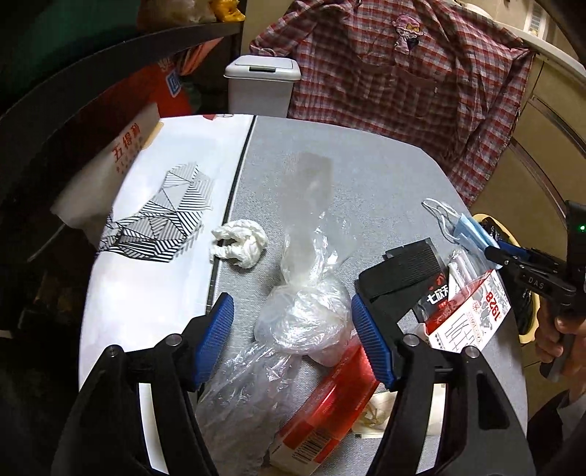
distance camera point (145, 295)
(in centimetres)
13.7 cm
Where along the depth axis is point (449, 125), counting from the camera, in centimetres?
54.6 cm
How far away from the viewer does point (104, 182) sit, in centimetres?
18.3 cm
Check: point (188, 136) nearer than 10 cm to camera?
no
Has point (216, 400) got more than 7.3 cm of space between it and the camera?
yes
